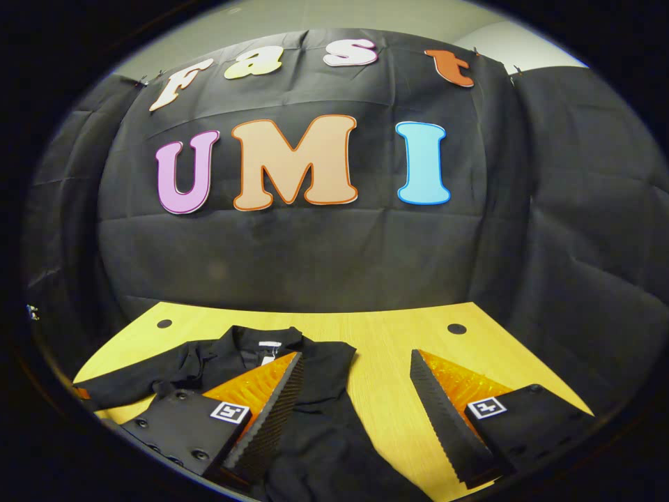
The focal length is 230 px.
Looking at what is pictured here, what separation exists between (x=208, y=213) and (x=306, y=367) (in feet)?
1.817

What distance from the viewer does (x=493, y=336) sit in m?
0.434

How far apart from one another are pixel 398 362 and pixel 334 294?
31.2 cm

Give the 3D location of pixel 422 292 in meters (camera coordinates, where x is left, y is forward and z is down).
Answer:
(-0.267, 0.649, 0.138)

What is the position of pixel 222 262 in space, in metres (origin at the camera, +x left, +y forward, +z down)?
(0.341, 0.643, 0.032)

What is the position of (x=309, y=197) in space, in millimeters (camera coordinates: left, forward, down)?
(68, 600, -163)

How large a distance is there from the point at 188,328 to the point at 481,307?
0.954 m

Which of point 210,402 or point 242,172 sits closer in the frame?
point 210,402

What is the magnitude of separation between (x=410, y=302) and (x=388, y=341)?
225mm

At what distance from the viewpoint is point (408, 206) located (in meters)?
0.605

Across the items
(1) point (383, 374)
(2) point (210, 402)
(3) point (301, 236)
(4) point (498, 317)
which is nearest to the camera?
(2) point (210, 402)

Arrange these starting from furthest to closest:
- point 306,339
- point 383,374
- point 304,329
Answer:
1. point 304,329
2. point 306,339
3. point 383,374

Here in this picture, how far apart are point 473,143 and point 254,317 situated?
0.897 m

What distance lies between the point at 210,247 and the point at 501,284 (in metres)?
1.007

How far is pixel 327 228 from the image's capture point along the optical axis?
24.39 inches

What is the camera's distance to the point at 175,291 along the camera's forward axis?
64.5 cm

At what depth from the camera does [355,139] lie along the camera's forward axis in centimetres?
56.8

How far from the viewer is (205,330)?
500mm

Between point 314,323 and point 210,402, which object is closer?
point 210,402

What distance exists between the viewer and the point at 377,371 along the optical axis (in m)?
0.367

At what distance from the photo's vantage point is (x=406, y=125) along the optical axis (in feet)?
1.844

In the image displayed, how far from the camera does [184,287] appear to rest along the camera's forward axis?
0.649 meters
